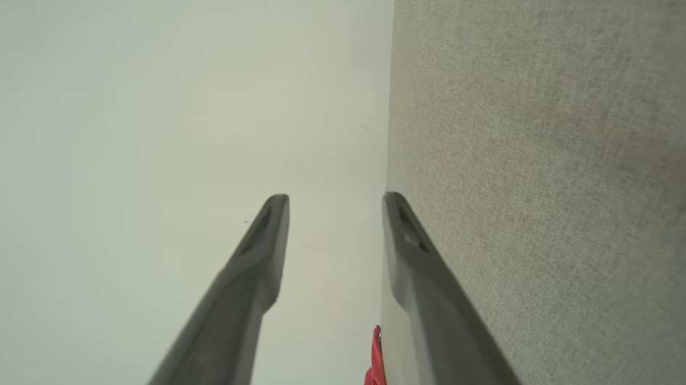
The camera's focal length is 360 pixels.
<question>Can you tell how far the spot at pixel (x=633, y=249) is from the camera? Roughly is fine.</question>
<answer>Relative to the camera, the spot at pixel (x=633, y=249) sits at a depth of 0.13 meters.</answer>
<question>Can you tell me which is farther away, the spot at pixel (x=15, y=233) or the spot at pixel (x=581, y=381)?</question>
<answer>Of the pair the spot at pixel (x=15, y=233) and the spot at pixel (x=581, y=381), the one farther out is the spot at pixel (x=15, y=233).</answer>
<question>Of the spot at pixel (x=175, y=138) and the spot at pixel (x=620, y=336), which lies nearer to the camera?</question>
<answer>Measured from the camera, the closer of the spot at pixel (x=175, y=138) and the spot at pixel (x=620, y=336) is the spot at pixel (x=620, y=336).</answer>
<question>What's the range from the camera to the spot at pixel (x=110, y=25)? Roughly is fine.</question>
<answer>The camera depth at the spot at pixel (x=110, y=25) is 0.49 meters.</answer>
